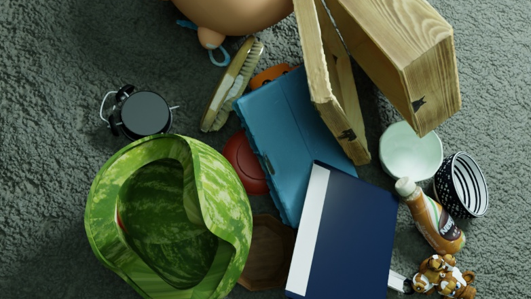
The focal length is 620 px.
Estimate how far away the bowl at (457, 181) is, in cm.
112.6
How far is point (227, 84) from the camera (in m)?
1.060
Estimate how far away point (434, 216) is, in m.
1.056
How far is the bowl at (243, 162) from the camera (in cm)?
107.4
